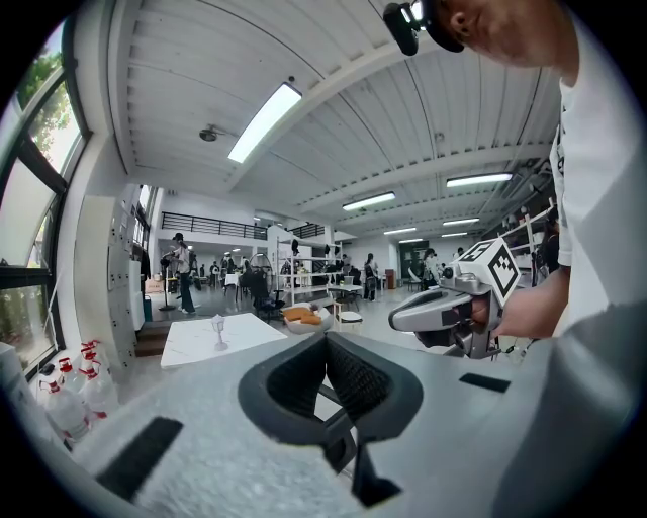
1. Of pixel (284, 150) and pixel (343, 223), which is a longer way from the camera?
Pixel (343, 223).
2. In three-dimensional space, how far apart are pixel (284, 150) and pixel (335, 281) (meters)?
Around 3.54 metres.
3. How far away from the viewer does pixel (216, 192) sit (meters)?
Around 2.53 metres.
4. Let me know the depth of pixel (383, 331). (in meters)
Around 2.48 metres.
